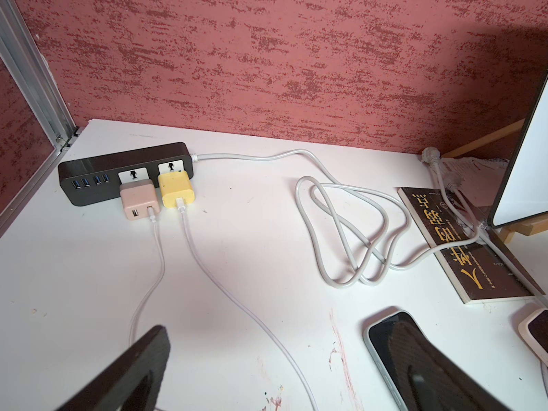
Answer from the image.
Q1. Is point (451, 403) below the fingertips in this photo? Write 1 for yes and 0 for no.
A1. 1.

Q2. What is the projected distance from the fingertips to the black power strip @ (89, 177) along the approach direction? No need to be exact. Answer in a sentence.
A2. That'd be 0.21 m.

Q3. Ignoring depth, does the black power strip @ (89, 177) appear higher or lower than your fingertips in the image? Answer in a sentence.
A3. The black power strip @ (89, 177) is higher in the image.

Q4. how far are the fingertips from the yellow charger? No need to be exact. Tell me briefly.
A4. approx 0.29 m

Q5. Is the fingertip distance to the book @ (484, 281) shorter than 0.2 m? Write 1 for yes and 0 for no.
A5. 0

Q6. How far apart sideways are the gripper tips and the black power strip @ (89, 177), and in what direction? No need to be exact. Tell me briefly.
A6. 0.24 m left, approximately.

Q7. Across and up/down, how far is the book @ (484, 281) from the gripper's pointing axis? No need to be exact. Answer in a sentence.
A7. The gripper should go 0.30 m right and 0.16 m down.

